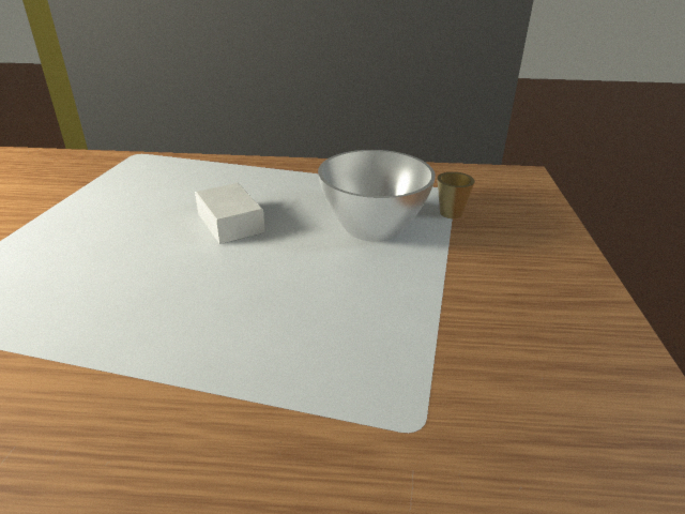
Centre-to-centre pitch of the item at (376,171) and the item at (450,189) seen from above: 11.0 centimetres
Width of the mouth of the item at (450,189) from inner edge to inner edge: 3.7 centimetres
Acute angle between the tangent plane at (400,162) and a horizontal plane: 78°
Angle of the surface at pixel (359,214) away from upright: 21°
